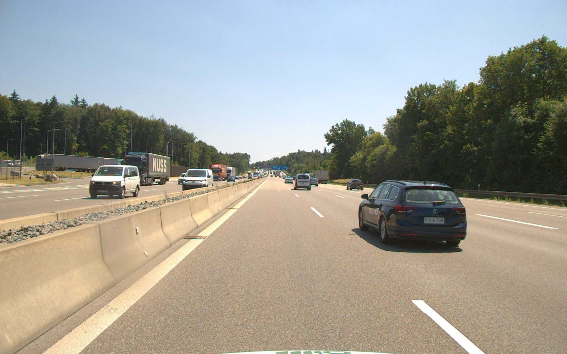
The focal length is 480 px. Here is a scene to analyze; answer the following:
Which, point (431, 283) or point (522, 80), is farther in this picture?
point (522, 80)

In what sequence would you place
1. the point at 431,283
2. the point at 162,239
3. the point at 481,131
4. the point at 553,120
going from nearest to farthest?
1. the point at 431,283
2. the point at 162,239
3. the point at 553,120
4. the point at 481,131

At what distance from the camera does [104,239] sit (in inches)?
261

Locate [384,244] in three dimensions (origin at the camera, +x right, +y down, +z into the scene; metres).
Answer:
(2.23, 1.57, 11.05)

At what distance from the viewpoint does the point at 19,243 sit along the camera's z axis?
5.41 m

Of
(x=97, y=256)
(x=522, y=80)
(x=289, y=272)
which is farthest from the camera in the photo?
(x=522, y=80)

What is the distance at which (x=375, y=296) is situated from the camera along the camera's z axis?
20.6 feet

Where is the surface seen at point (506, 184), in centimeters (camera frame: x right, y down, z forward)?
(2387, 108, 5208)

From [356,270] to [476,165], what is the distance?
57.4m

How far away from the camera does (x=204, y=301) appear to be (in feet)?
19.6

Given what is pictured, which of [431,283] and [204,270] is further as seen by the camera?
[204,270]

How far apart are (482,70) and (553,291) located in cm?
5117

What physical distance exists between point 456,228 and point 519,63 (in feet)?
151

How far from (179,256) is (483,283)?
17.4ft

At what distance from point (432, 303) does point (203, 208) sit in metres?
10.7

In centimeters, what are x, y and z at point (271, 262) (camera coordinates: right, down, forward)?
(-30, 151, 848)

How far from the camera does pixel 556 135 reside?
39952 mm

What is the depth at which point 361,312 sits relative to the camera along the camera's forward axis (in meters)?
5.49

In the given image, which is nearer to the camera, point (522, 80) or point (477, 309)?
point (477, 309)

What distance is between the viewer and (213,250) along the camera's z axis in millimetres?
9810

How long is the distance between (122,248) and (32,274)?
2.72m

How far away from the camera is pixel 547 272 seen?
8.10 meters

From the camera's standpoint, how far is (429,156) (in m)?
70.9
